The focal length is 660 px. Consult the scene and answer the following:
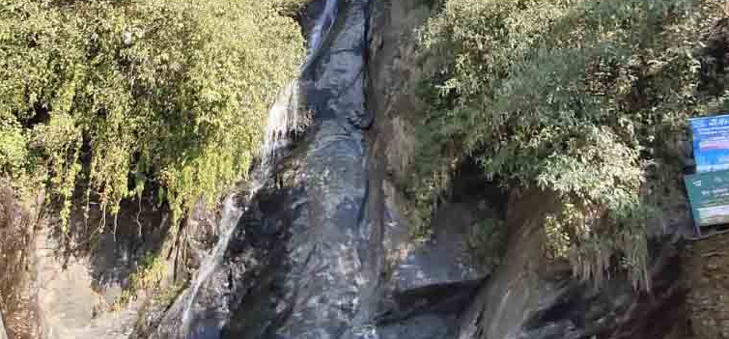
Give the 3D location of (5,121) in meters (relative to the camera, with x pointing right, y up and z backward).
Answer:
(-6.55, 0.88, -11.52)

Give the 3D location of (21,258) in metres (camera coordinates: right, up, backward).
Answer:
(-5.96, -1.54, -11.07)

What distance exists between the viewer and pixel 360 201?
15.4 meters

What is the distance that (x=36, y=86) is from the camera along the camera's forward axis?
1167 centimetres

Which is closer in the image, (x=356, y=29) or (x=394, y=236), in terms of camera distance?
(x=394, y=236)

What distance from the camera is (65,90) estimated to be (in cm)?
1182

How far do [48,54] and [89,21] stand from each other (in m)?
1.00

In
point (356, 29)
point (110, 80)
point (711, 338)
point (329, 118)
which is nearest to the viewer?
point (711, 338)

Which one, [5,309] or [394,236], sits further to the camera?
[394,236]

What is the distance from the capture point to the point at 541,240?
11.2 m

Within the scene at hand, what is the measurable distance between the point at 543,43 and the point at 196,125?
262 inches

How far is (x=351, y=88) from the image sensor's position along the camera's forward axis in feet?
61.4

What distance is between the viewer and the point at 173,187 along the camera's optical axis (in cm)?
1303

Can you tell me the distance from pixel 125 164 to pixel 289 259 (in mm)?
4134

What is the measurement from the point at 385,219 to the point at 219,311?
13.3 feet

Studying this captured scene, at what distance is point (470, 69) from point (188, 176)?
604cm

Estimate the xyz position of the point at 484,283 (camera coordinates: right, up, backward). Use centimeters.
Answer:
(231, -222, -1307)

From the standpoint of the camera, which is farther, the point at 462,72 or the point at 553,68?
the point at 462,72

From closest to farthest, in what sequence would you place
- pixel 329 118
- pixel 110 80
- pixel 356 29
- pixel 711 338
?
pixel 711 338
pixel 110 80
pixel 329 118
pixel 356 29

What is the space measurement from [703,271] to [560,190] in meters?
2.19

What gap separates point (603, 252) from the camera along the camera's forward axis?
392 inches

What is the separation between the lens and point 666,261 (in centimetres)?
1017

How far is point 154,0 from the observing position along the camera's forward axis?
39.4 ft
